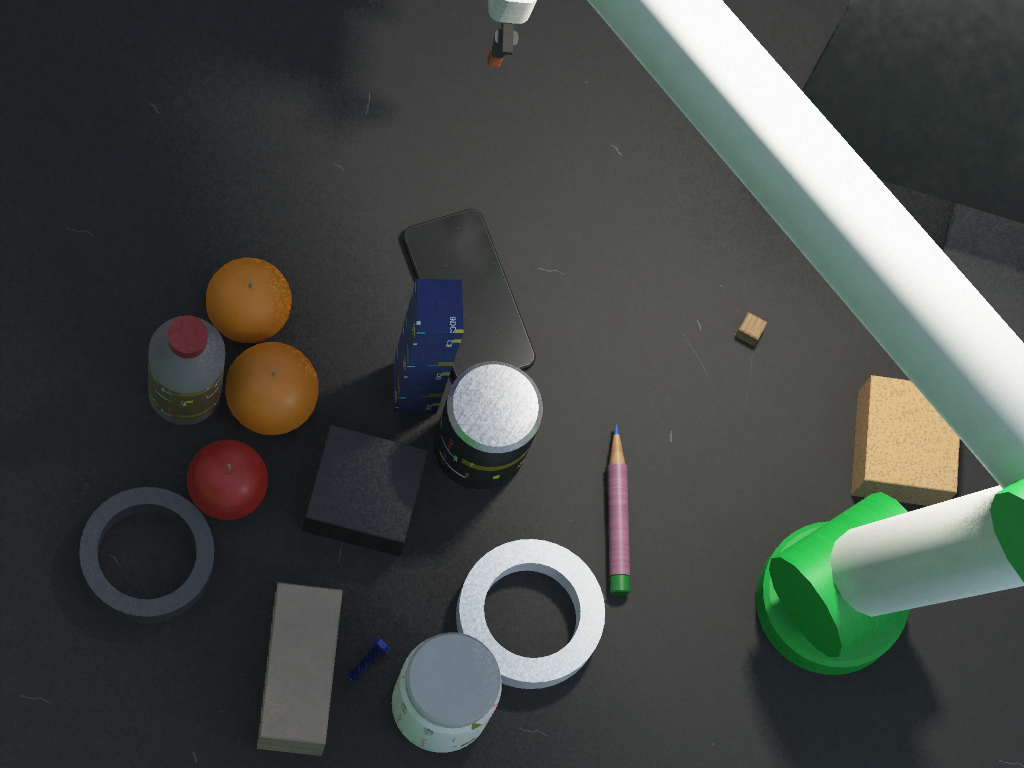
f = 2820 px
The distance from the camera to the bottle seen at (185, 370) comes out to 2.13 meters.
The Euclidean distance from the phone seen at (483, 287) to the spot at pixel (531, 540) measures 0.22 meters.
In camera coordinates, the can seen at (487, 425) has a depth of 2.15 meters.
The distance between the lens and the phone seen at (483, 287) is 2.29 meters.
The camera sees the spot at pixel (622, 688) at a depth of 2.21 meters.
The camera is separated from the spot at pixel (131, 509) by 2.19 meters.
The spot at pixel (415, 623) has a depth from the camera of 2.21 meters.
